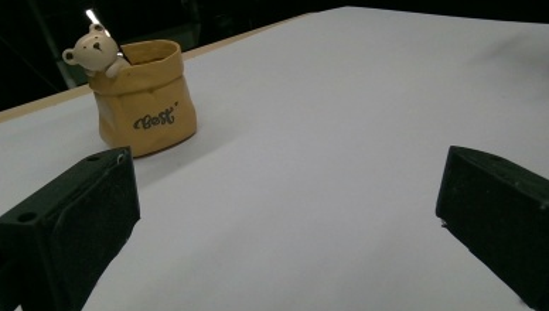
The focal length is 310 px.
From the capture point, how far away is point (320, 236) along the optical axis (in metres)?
0.179

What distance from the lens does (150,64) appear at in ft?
0.744

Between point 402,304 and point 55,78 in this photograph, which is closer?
point 402,304

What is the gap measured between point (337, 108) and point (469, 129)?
113mm

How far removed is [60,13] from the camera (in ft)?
4.470

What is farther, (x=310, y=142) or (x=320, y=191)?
(x=310, y=142)

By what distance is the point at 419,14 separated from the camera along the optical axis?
1.902 feet

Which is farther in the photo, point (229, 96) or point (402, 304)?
point (229, 96)

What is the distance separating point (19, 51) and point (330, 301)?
187.1cm

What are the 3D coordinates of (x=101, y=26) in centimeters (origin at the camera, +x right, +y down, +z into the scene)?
(-12.4, -9.2, 21.5)

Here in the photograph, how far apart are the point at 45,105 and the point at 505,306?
1.505 feet

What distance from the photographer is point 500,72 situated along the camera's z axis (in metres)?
0.349

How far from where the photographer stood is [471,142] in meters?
0.247

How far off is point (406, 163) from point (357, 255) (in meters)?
0.094

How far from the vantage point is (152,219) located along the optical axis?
196 mm

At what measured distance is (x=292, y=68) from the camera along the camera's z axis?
0.395m

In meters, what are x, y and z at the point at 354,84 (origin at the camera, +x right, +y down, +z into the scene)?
(0.090, -0.080, 0.347)

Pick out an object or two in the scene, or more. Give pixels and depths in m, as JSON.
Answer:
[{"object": "pot", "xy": [145, 96], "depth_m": 0.233}, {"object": "small bear", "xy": [94, 50], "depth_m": 0.202}]
